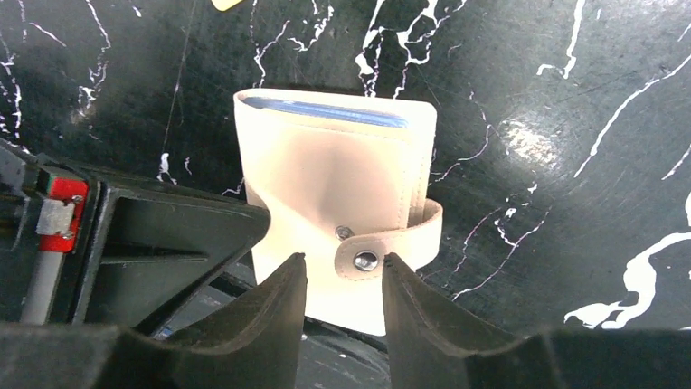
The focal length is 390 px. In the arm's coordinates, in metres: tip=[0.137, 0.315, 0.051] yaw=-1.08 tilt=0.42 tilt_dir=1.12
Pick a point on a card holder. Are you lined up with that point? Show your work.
Card holder: pixel (337, 147)
Going straight down, the gripper lands at: (349, 244)
Error right in the image ≈ -0.007 m
Error up in the image ≈ 0.037 m
Image right, in the arm's axes = (cos(yaw), sin(yaw)) = (cos(-1.08), sin(-1.08)) = (0.471, -0.882)
Image up, in the arm's axes = (-sin(yaw), cos(yaw)) = (0.882, 0.471)
Move = error right · image right + error up · image up = -0.007 · (0.471, -0.882) + 0.037 · (0.882, 0.471) = (0.029, 0.024) m
Target = tip + move = (0.137, 0.315) + (0.029, 0.024) = (0.166, 0.339) m
Distance to move = √(0.029² + 0.024²) = 0.038 m
Lined up (within 0.02 m)? 0.038 ≥ 0.02, so no
